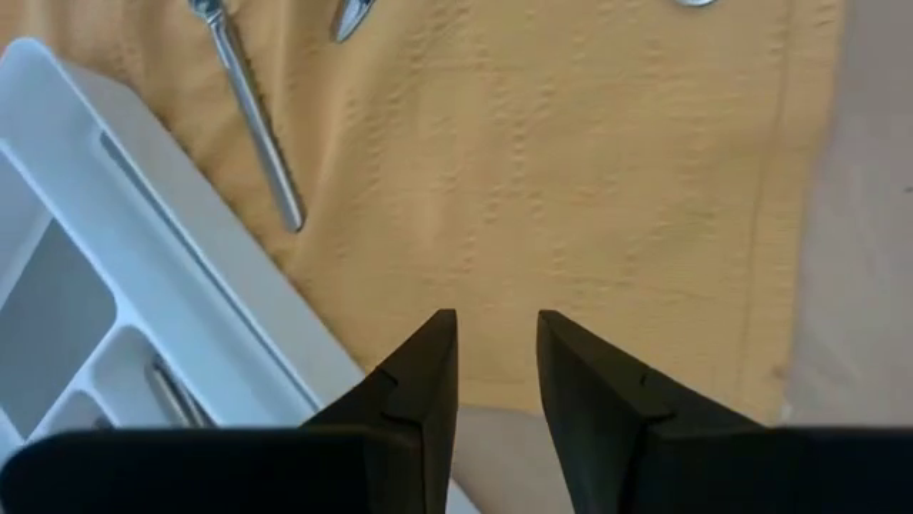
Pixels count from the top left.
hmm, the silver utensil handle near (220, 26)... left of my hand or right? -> The answer is left.
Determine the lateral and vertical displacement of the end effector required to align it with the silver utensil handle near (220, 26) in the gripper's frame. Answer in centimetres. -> It's 12.9 centimetres left and 8.3 centimetres up in the gripper's frame.
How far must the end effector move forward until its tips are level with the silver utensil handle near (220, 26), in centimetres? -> 16.0 centimetres forward.
